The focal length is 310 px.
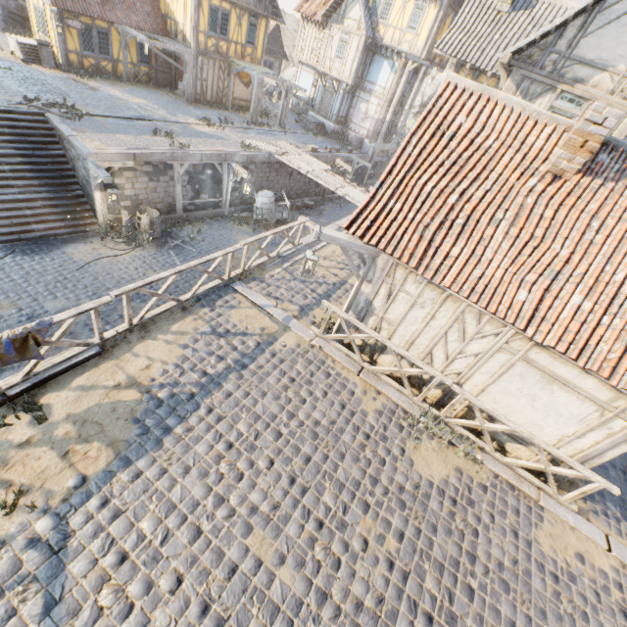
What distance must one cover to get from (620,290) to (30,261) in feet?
56.4

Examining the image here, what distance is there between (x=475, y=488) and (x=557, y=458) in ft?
6.31

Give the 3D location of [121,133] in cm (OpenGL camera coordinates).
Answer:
(-885, 831, -1448)

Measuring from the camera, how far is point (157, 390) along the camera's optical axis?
5984 mm

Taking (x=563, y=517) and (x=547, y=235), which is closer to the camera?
(x=547, y=235)

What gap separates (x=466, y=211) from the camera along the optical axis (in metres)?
6.41

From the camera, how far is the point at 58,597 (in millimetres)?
3750

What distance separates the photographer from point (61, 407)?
527cm

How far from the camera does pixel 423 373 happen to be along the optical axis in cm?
707

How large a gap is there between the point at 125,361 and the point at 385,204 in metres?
6.22

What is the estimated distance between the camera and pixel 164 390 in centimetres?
602

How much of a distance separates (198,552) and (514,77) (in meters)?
15.3

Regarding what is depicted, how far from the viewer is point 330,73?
83.8 ft

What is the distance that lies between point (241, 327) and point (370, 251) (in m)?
3.64

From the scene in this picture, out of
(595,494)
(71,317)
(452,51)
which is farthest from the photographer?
(452,51)

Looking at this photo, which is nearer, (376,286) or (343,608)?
(343,608)

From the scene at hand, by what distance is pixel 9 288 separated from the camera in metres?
10.5

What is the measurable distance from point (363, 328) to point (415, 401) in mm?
2160

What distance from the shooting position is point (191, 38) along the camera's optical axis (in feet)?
64.9

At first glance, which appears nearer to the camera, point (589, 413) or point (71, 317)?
point (71, 317)

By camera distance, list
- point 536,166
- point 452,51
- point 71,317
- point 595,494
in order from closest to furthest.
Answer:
point 71,317
point 536,166
point 595,494
point 452,51

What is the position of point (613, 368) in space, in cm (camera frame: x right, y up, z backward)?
(520, -96, -543)

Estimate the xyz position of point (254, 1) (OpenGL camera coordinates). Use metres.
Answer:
(-3.90, 20.51, -20.61)
